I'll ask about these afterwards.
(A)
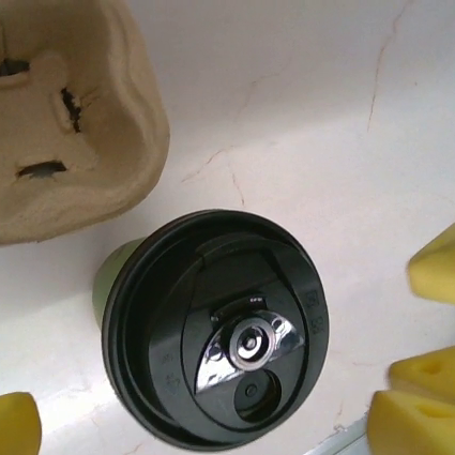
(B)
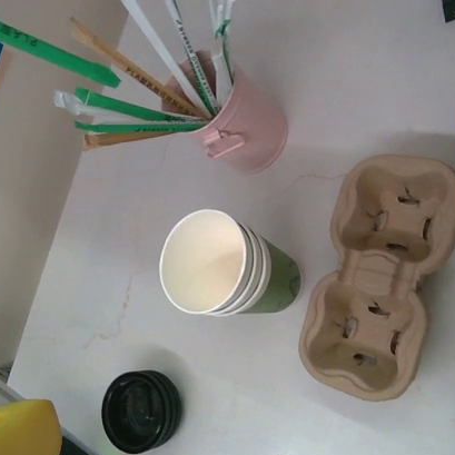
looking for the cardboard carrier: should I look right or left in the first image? left
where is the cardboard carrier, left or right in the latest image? right
